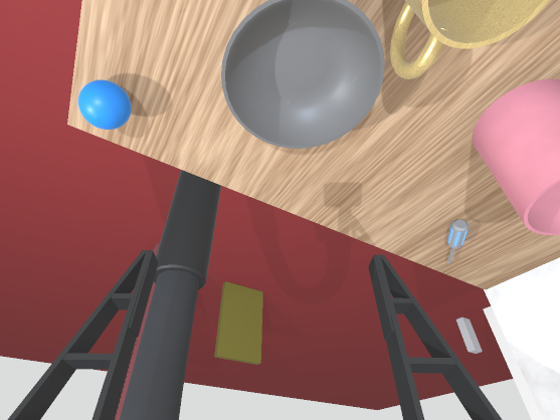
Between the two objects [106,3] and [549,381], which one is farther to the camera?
[549,381]

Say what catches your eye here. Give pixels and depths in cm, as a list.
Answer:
- screwdriver [456, 235]: 44.3 cm
- ball [105, 105]: 27.2 cm
- mug [465, 9]: 20.5 cm
- bowl [303, 69]: 28.7 cm

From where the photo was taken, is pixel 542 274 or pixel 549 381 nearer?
pixel 549 381

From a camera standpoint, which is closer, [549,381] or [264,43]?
[264,43]

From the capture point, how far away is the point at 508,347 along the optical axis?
7.393 ft

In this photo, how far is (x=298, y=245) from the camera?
1853 millimetres

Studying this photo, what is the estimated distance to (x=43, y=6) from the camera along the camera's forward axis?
36.97 inches

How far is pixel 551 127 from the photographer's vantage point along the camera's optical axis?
266 mm

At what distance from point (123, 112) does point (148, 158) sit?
1.168 m

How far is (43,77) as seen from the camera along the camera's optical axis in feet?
3.605

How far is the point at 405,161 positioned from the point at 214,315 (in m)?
2.451

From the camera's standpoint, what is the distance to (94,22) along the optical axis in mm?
259

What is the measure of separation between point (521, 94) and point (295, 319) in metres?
2.523

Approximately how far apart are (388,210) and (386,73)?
192mm

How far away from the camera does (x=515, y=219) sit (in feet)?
1.478

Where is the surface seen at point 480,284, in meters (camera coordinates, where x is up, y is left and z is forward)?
(-0.135, -0.357, 0.587)

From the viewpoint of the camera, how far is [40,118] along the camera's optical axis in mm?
1215

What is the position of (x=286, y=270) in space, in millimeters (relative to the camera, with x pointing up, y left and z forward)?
(-389, -37, 2058)
